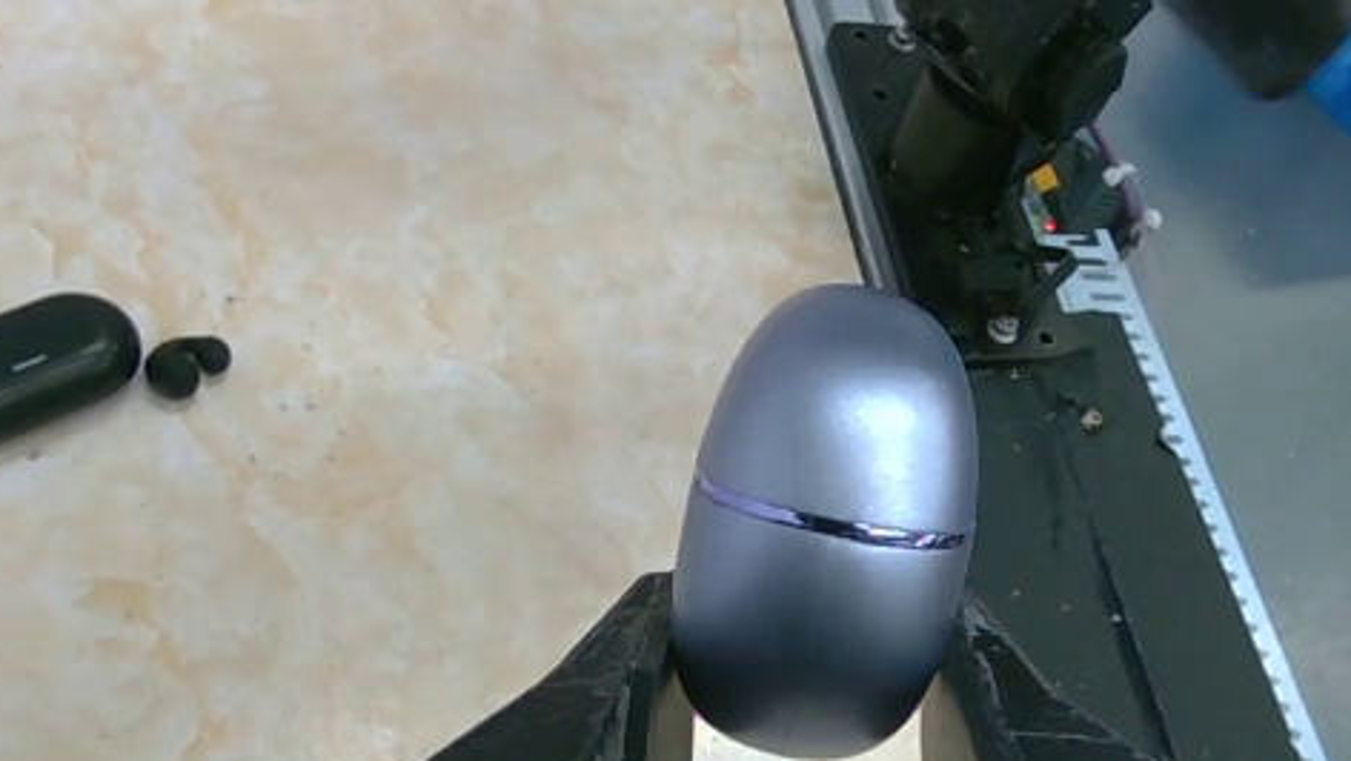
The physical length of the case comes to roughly 45mm.
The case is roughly 26mm across.
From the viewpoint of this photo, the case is 107mm away.
